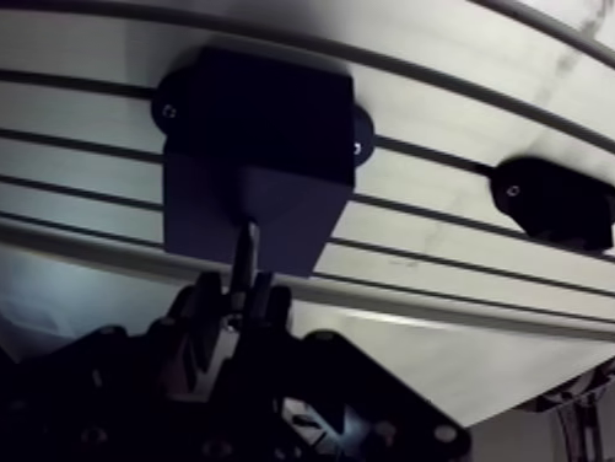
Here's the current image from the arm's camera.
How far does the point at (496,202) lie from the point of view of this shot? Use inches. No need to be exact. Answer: ~11 in
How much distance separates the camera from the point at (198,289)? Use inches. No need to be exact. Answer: ~6 in
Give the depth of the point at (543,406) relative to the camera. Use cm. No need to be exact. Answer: ~62 cm
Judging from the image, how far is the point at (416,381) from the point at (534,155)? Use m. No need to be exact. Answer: ~0.37 m
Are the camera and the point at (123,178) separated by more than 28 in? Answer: No
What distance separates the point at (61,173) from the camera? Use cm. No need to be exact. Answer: ~29 cm
